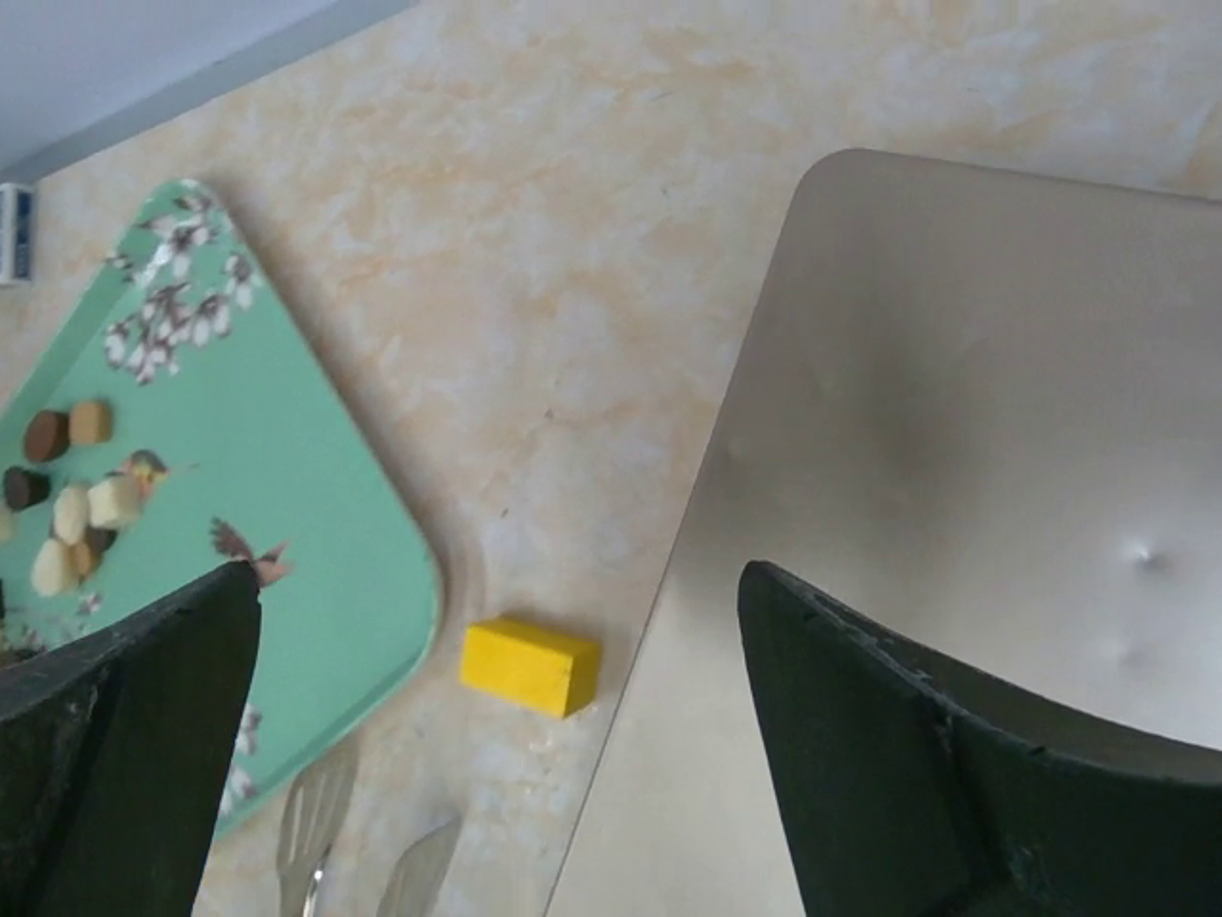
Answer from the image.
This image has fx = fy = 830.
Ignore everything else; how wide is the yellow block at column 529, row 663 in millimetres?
My estimate is 31 mm.
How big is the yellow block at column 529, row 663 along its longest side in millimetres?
around 54 mm
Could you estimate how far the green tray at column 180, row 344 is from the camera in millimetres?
I'd say 463 mm.
